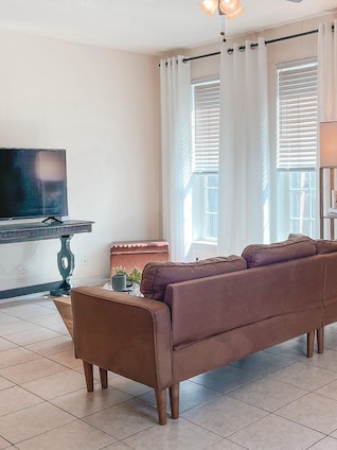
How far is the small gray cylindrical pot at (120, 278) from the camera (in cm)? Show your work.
Edges: (119, 267), (119, 291)
True size ≈ 18.2 cm
Size in the image = 291 - 267 = 24 px
Focal length ≈ 530 px
Depth = focal length · true size / size in the image = 530 · 18.2 / 24 = 401.9 cm
